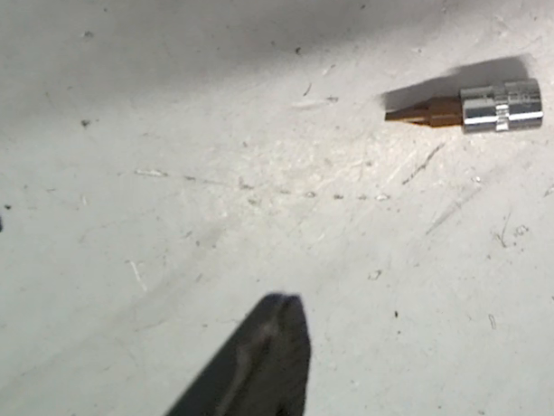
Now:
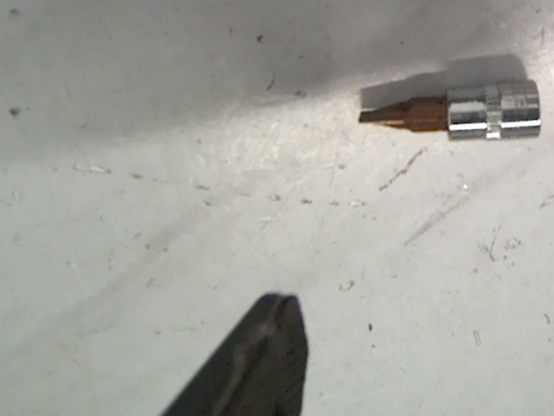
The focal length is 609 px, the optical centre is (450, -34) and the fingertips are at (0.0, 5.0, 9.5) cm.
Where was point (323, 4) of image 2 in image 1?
[351, 18]
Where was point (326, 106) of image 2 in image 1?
[355, 109]
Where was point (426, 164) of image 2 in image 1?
[444, 158]
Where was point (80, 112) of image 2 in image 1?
[142, 121]
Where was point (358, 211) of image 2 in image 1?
[384, 204]
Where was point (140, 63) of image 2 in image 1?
[195, 76]
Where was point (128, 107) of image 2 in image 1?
[184, 115]
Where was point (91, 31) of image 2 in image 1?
[154, 48]
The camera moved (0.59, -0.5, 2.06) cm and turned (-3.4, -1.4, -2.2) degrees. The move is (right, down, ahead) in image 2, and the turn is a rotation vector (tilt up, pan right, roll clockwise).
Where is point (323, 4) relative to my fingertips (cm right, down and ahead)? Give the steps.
Match in image 1: (351, 18)
Lens distortion: small
With the camera's turn undone = (351, 18) rotated by (3.4, 1.4, 2.2) degrees = (365, -22)
Shift in x = 365 - 323 = 42 px
Pixels from centre = 365 - 450 = -85 px
Depth = (focal length × move right - pixels from centre × move ahead) / shift = (609 × 0.59 - (-85) × 2.06) / 42 = (359.31 - (-175.1)) / 42 = 534.41 / 42 = 12.7 cm
Right of the camera = (x - centre x) × depth / focal length = (323 - 450) × 12.7 / 609 = -2.6 cm
Down from the camera = (y - centre y) × depth / focal length = (4 - (-34)) × 12.7 / 609 = 0.8 cm
Offset = (right, down, depth) - fingertips = (-2.6, 0.8, 12.7) - (0.0, 5.0, 9.5) = (-2.6, -4.2, 3.2) cm
If I closed now, would that point be between the fingertips? no
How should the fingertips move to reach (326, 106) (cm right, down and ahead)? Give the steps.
Match in image 1: (355, 109)
Lens distortion: small
With the camera's turn undone = (355, 109) rotated by (3.4, 1.4, 2.2) degrees = (367, 68)
Shift in x = 367 - 326 = 41 px
Pixels from centre = 367 - 450 = -83 px
Depth = (focal length × move right - pixels from centre × move ahead) / shift = (609 × 0.59 - (-83) × 2.06) / 41 = (359.31 - (-170.98)) / 41 = 530.29 / 41 = 12.9 cm
Right of the camera ≈ -2.6 cm
Down from the camera ≈ 2.8 cm
Offset = (right, down, depth) - fingertips = (-2.6, 2.8, 12.9) - (0.0, 5.0, 9.5) = (-2.6, -2.2, 3.4) cm
If I closed now, would that point be between the fingertips? no
